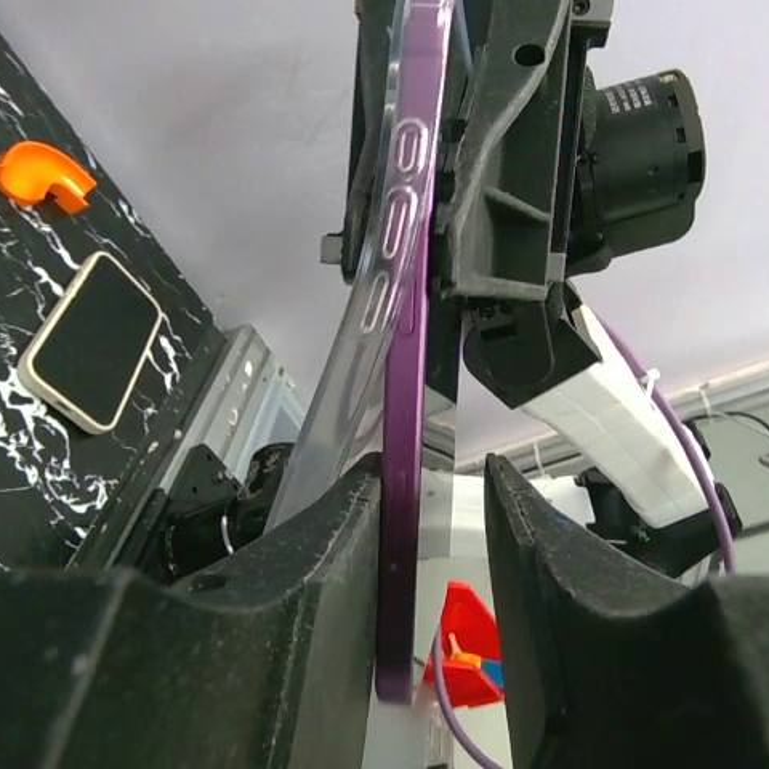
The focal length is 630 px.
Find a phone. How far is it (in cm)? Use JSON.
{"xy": [82, 364], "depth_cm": 44.8}
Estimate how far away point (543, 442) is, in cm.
78.0
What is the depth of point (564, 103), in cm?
19.6
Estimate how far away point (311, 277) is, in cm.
66.4
